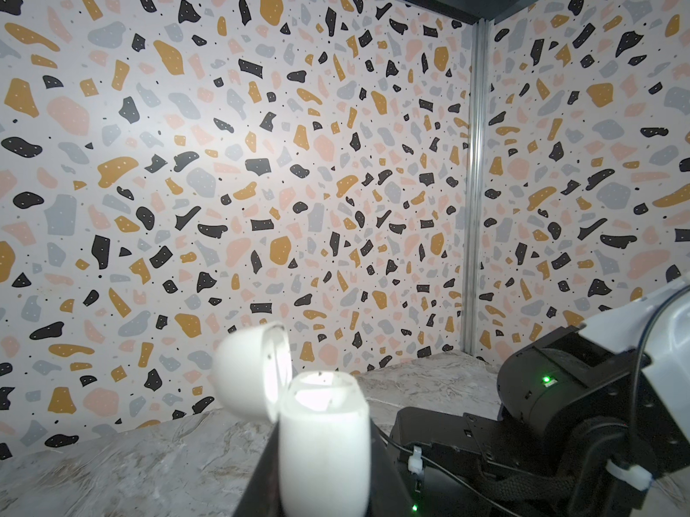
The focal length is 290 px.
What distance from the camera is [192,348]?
0.61 metres

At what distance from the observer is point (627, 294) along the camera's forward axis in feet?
2.24

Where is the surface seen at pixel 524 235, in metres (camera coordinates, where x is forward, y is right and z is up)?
(0.861, 0.496, 0.058)

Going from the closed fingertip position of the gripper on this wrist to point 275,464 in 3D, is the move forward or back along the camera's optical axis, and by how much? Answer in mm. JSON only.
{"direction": "back", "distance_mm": 21}

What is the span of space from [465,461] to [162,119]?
26.79 inches

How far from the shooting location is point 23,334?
0.47 m

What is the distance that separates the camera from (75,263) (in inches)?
19.63

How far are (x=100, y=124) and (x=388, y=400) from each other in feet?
2.57

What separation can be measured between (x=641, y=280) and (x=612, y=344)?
26.05 inches

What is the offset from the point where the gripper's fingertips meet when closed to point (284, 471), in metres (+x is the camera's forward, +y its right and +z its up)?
(-0.033, -0.004, 0.014)

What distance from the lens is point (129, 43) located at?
519 millimetres

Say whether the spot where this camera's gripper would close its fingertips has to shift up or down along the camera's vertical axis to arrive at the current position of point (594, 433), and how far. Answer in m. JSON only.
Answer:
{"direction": "down", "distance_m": 0.028}

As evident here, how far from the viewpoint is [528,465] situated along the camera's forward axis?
0.611 ft

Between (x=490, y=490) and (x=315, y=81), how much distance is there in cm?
75.6

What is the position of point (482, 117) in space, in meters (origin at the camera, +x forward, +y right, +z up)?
(0.933, 0.409, 0.393)

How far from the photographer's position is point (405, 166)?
84.8 cm

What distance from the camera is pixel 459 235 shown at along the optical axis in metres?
0.97

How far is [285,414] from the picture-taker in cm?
6.0

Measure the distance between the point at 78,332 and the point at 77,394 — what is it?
0.11 metres

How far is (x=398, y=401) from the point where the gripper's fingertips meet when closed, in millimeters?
640

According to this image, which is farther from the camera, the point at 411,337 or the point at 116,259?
the point at 411,337

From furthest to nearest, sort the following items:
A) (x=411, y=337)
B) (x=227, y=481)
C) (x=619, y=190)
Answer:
(x=411, y=337) → (x=619, y=190) → (x=227, y=481)

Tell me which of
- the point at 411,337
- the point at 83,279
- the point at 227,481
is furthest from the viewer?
the point at 411,337

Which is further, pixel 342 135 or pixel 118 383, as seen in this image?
pixel 342 135

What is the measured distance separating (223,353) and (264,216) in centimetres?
62.7

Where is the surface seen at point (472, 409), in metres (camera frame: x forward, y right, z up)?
(0.642, 0.275, -0.309)
